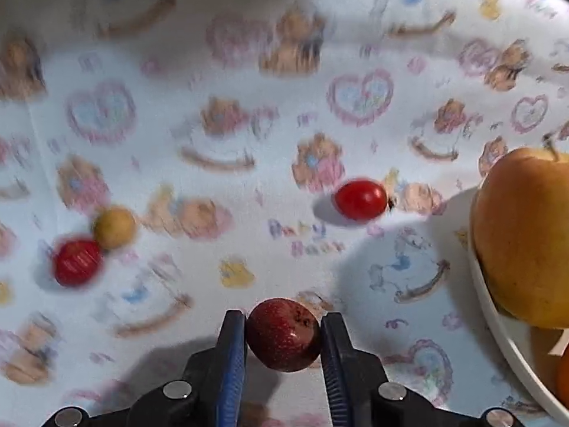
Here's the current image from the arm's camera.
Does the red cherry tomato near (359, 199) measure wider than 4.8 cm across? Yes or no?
No
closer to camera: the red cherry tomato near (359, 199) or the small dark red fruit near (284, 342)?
Looks like the small dark red fruit.
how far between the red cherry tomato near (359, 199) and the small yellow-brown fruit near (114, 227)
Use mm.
The distance is about 127 mm.
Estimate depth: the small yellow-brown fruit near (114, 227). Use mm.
The camera is 168 mm from the small yellow-brown fruit near (114, 227).
